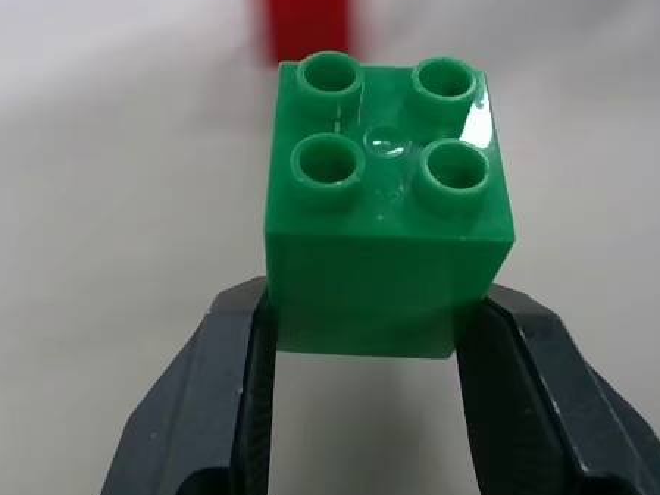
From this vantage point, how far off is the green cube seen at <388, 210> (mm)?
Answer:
78 mm.
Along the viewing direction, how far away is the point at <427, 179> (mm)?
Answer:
76 mm.
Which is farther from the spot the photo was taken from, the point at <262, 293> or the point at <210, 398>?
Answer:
The point at <262, 293>.
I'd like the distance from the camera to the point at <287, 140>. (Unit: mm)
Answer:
85 mm.
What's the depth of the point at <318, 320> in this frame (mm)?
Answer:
91 mm.
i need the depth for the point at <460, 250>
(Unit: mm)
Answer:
77 mm.
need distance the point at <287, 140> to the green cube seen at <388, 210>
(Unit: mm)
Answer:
19 mm.
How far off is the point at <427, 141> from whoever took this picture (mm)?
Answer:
84 mm.
